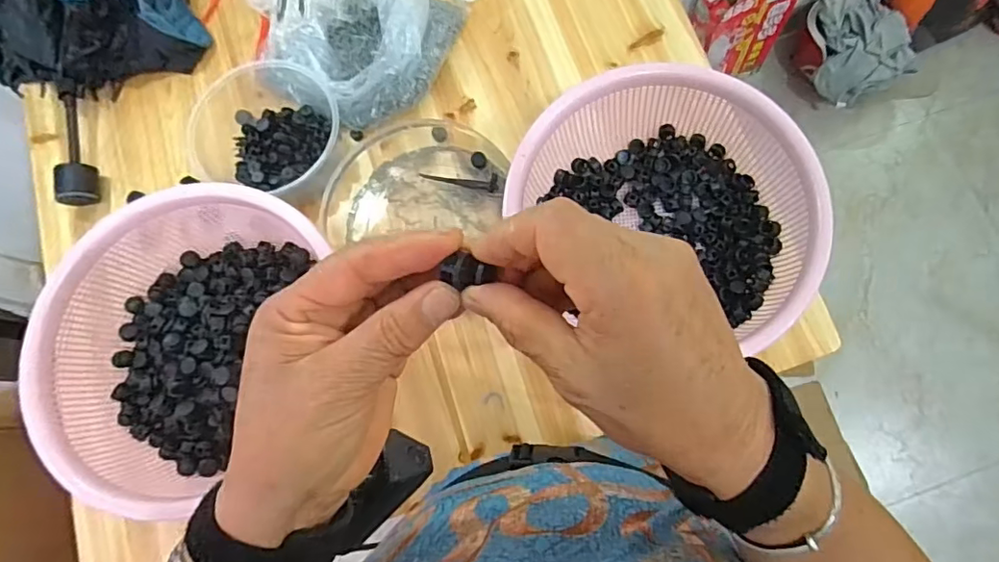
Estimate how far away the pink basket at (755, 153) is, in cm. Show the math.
Edges: (529, 128), (818, 294)
Real size ≈ 32.1 cm
Apparent size = √((818 - 529)² + (294 - 128)²) = 333 px
Focal length ≈ 560 px
Distance from the camera = focal length · real size / apparent size = 560 · 32.1 / 333 = 54.0 cm
